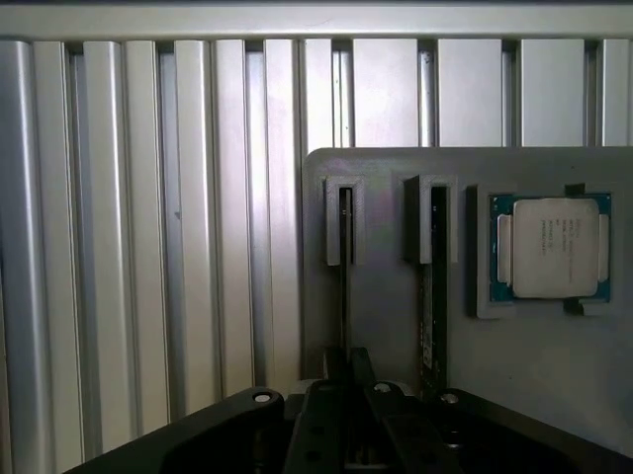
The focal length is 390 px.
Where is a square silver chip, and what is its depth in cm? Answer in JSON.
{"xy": [555, 229], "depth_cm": 16.2}
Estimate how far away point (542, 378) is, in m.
0.178
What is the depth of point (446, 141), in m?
0.180
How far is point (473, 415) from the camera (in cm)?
9.3
